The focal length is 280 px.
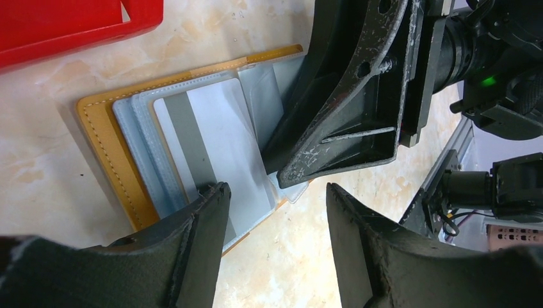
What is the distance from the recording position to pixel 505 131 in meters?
0.229

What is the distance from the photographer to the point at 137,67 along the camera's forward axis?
0.134 m

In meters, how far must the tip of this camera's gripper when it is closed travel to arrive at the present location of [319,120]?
0.044

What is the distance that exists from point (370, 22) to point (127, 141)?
13.6 cm

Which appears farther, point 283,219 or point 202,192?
point 283,219

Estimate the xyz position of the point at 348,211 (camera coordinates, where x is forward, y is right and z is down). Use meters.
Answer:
(0.104, 0.027, 0.021)

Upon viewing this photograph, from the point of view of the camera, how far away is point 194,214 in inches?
3.85

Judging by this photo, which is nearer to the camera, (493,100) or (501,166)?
(493,100)

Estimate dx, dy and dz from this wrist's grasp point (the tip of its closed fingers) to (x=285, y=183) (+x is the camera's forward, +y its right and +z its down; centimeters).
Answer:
(0.8, 0.5, -0.3)

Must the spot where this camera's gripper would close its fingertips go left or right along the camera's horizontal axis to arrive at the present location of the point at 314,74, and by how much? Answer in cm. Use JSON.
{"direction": "right", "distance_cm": 2.4}

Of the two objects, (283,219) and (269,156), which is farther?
(283,219)

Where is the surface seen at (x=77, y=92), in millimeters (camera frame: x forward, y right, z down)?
(116, -84, -26)

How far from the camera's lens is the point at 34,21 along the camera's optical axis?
80 millimetres

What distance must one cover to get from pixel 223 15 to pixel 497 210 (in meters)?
0.457

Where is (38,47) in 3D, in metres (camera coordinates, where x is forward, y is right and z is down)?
(0.083, -0.072, -0.032)

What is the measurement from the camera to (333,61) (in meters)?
0.178

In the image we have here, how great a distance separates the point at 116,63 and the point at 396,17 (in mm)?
137

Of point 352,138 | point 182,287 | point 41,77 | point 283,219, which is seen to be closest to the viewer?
point 182,287

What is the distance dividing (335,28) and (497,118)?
0.518 feet

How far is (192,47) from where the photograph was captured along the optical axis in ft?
0.508

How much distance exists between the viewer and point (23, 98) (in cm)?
10.4

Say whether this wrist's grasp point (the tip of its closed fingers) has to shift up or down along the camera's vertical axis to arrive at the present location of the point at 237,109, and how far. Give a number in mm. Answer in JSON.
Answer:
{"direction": "up", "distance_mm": 45}

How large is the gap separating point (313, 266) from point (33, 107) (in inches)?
8.08

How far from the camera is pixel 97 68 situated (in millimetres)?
122

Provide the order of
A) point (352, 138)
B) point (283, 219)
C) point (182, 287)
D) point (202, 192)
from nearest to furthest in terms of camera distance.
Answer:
point (182, 287) < point (202, 192) < point (352, 138) < point (283, 219)

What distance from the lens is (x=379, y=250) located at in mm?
73

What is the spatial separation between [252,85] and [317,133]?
51 mm
